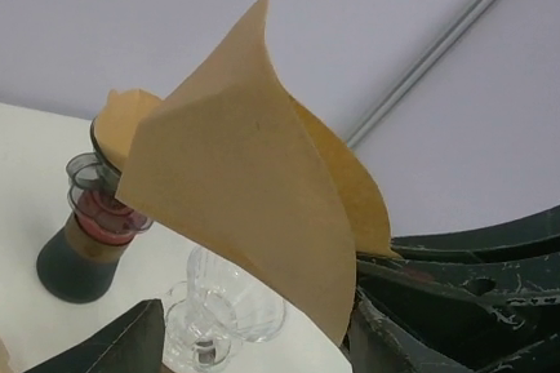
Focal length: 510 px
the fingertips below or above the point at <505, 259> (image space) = below
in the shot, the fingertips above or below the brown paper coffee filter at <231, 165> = below
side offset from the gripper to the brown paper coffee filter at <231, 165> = 0.7 cm to the left
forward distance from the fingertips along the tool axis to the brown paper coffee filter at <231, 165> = 3.6 cm
